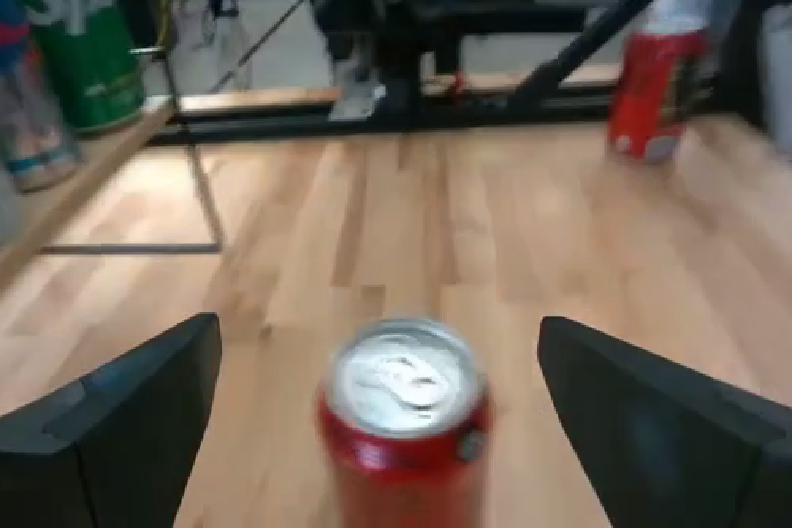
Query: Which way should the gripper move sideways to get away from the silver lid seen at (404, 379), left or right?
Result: left
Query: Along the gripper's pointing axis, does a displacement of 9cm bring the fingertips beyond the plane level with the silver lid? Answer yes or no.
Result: Yes.
